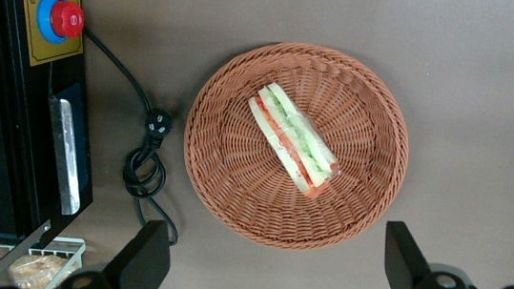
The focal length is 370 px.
Before grasping the basket at (376, 184), does the gripper need to go left? No.
Say how far the tool tip is from the sandwich at (293, 138). Approx. 0.271 meters.
Tool tip moves 0.57 meters along its heading. Still short of the basket at (376, 184) afterwards? No.
